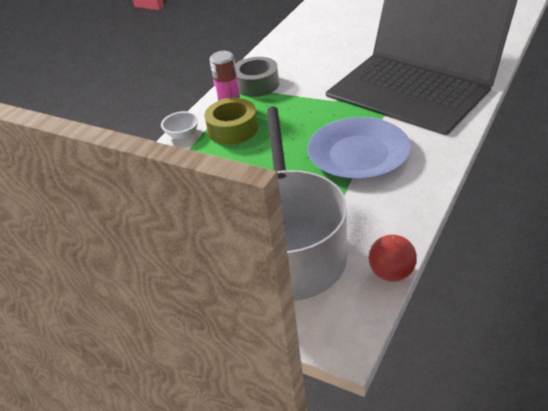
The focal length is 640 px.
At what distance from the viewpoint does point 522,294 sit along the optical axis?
2041 millimetres

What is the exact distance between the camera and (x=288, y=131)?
140.4 centimetres

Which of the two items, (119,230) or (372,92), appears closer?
(119,230)

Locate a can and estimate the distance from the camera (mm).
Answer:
[224, 75], 1418 mm

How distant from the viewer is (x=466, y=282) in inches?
82.74

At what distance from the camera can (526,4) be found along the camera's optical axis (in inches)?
68.62

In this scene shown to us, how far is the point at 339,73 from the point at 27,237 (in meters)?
1.06

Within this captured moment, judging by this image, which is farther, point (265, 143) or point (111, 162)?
point (265, 143)

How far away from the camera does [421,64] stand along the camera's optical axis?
1529 mm

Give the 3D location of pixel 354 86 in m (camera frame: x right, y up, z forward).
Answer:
(0.187, 0.276, 1.494)

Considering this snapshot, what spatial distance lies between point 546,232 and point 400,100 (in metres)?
1.10

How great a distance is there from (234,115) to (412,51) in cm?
46.0

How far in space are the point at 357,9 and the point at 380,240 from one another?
1007 millimetres

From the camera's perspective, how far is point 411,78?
4.904ft

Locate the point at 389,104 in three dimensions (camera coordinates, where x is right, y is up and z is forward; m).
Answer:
(0.256, 0.225, 1.425)

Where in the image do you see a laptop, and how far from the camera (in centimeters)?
(430,61), 151.3 centimeters

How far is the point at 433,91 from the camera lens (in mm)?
1446

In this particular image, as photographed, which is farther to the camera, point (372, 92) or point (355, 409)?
point (355, 409)

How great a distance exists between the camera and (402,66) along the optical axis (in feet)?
5.05
